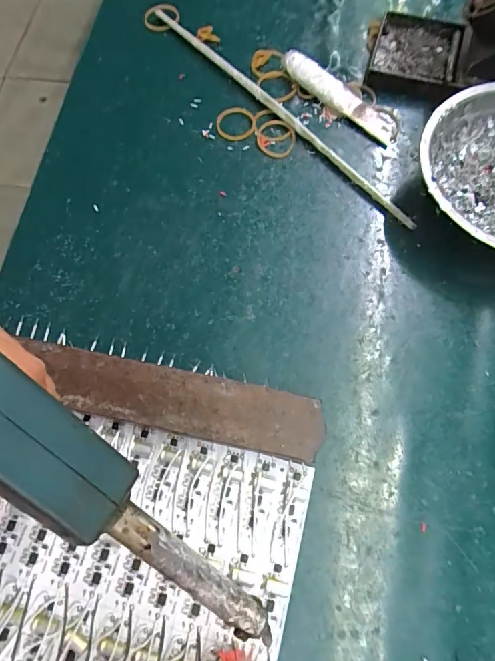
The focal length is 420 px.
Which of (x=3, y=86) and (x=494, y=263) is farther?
(x=3, y=86)

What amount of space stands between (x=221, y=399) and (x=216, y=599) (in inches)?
3.84

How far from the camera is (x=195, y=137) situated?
0.311 metres

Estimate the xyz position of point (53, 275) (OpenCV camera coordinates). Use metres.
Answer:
(-0.130, -0.037, 0.280)

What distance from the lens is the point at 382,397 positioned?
247 millimetres

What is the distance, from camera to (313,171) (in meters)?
0.298

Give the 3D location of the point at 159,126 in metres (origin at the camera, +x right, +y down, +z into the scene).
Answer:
(-0.067, -0.155, 0.316)

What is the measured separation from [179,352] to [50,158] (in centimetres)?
18.4

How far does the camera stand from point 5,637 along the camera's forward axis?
212 millimetres

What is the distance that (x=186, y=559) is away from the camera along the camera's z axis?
15.1 centimetres

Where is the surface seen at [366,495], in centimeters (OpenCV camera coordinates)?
(6.5, 9.1, 23.2)

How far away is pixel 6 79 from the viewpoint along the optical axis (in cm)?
123.8

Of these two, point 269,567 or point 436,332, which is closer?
point 269,567

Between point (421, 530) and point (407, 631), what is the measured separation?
0.047 metres

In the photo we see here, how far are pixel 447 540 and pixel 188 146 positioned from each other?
301mm

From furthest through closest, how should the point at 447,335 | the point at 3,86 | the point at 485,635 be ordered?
1. the point at 3,86
2. the point at 447,335
3. the point at 485,635

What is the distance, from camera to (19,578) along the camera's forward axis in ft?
0.721

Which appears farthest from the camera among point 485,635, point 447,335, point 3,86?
point 3,86

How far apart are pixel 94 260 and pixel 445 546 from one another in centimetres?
27.0

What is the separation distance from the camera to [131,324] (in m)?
0.265

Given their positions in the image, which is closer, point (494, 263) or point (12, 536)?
point (12, 536)

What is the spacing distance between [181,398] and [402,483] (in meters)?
0.131

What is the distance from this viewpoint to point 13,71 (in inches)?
48.61
